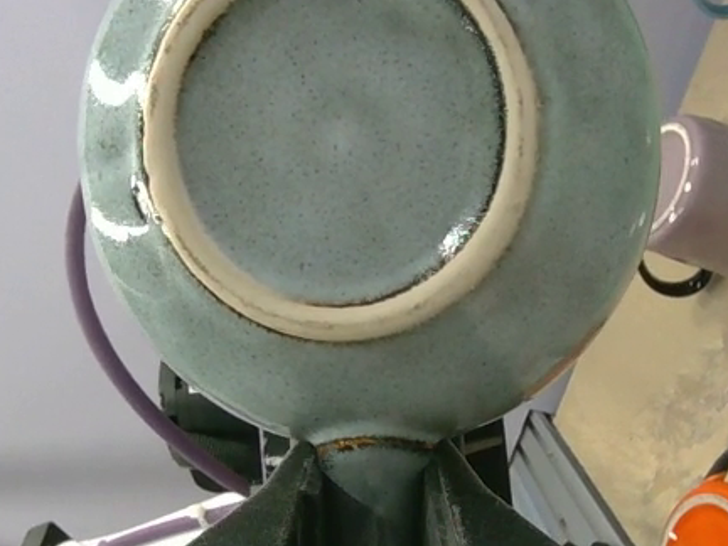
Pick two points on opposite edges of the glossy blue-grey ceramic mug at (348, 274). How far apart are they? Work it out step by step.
Actual span ≈ 7.3 cm
Opposite edges: (110, 274), (631, 274)
Span in pixels = 631 - 110 = 521 px
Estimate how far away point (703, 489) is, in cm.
35.1
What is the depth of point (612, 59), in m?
0.093
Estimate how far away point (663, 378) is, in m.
0.546
